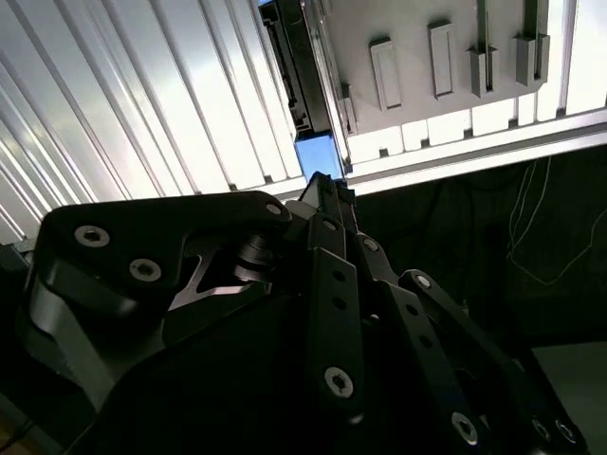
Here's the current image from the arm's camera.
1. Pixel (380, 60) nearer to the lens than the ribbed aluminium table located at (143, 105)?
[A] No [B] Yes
[B] Yes
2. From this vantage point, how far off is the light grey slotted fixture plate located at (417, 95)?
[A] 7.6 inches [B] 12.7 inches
[B] 12.7 inches
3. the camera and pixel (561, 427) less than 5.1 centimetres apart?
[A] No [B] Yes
[A] No
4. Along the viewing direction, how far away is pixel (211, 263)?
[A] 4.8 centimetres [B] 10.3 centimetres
[B] 10.3 centimetres
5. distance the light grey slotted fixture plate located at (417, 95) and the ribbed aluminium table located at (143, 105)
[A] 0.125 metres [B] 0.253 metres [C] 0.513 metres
[B] 0.253 metres
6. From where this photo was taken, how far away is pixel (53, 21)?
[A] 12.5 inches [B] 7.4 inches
[A] 12.5 inches
